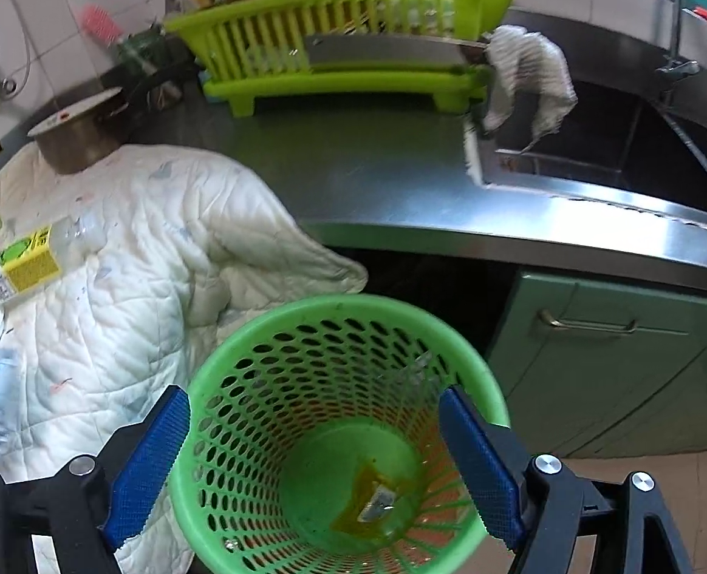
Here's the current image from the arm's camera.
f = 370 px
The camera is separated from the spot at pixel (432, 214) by 12.6 inches.
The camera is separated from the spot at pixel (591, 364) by 16.4 inches.
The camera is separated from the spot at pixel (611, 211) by 12.1 inches.
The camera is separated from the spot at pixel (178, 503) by 9.1 inches.
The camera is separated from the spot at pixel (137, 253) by 12.2 inches.
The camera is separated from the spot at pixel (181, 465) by 10.0 inches.
